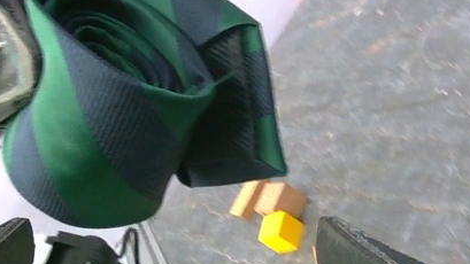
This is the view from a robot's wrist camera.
The real width of the yellow block near column 280, row 231 is roughly 0.04 meters.
Of the yellow block near column 280, row 231 and the dark green-and-navy plaid fabric necktie near column 149, row 110, the camera is farther from the yellow block.
The vector from the dark green-and-navy plaid fabric necktie near column 149, row 110 to the yellow block near column 280, row 231 has a length of 0.31 meters.
